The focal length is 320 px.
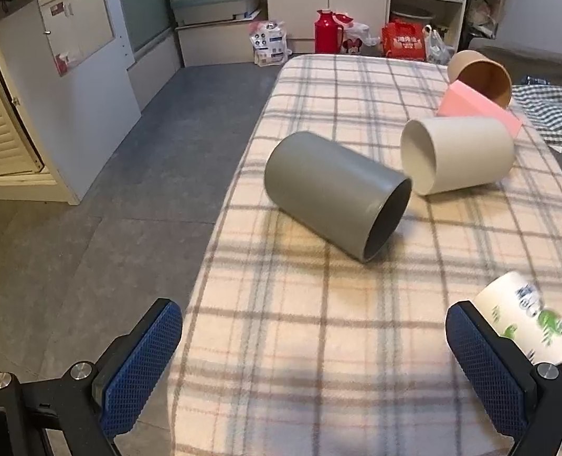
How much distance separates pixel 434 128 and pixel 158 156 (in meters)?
1.196

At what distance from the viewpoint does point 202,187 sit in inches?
43.09

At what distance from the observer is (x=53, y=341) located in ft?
2.426

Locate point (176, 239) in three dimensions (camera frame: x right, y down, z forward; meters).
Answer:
(-0.322, 0.038, 0.954)

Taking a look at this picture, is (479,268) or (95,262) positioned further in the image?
(95,262)

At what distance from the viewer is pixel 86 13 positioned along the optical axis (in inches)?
35.72

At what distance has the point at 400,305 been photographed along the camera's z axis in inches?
8.79

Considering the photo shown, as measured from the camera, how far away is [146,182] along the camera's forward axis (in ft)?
3.726

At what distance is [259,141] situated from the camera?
36.2cm

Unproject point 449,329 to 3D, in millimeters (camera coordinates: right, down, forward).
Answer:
(59, 38, 100)

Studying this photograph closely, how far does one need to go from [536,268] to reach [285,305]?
225 mm

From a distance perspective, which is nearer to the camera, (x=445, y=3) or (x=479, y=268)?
(x=479, y=268)

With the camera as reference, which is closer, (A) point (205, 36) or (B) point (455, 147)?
(B) point (455, 147)

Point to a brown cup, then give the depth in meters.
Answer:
[480,78], 0.372 meters

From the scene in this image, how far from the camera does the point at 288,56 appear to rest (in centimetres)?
179.0

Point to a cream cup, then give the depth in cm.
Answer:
[456, 154], 24.1 cm

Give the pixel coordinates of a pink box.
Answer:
(477, 109)

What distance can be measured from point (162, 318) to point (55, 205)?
137.3 centimetres

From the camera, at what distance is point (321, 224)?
9.18 inches

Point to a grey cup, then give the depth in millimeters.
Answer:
[338, 201], 217 millimeters

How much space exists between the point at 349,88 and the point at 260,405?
41.8cm
